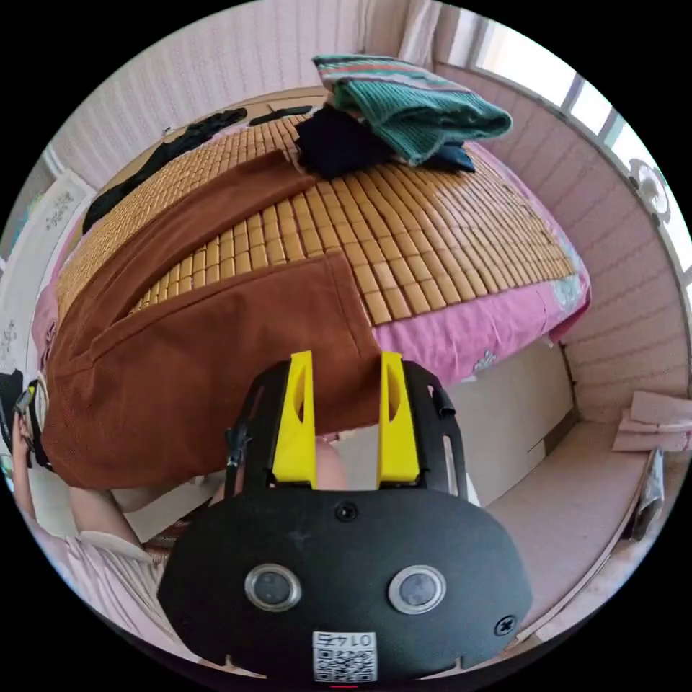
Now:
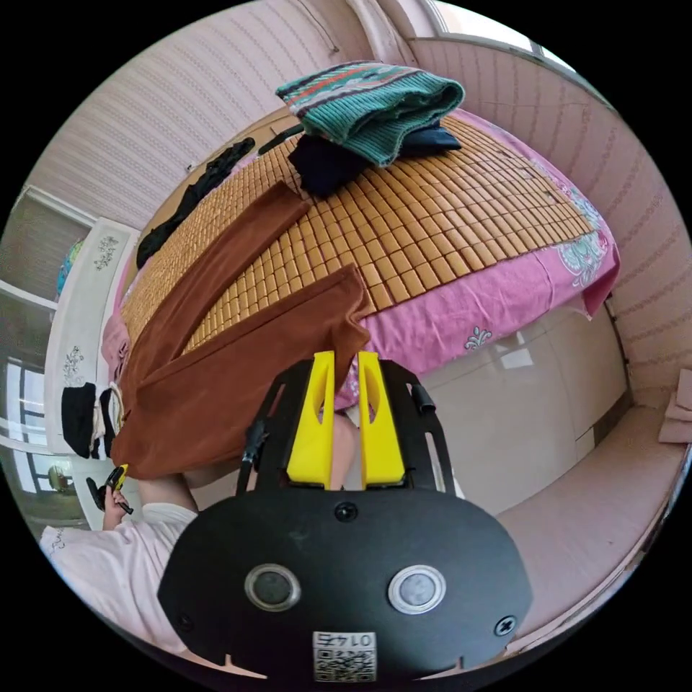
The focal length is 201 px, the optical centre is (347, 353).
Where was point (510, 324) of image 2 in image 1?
[511, 349]
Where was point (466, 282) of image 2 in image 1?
[483, 303]
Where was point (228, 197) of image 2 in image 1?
[202, 160]
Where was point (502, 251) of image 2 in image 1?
[512, 278]
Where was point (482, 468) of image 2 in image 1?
hidden
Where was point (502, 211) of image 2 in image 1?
[509, 241]
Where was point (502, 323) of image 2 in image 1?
[507, 347]
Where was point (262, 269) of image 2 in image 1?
[233, 243]
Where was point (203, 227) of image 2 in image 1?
[164, 189]
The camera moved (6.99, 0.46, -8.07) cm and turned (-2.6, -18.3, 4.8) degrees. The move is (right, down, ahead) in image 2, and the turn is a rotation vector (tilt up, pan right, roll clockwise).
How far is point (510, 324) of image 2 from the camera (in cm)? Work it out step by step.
In image 1: (511, 349)
Lens distortion: too large to triangulate
Depth ≈ 23.3 cm
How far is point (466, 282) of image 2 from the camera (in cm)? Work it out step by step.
In image 1: (483, 303)
Lens distortion: too large to triangulate
Depth ≈ 23.4 cm
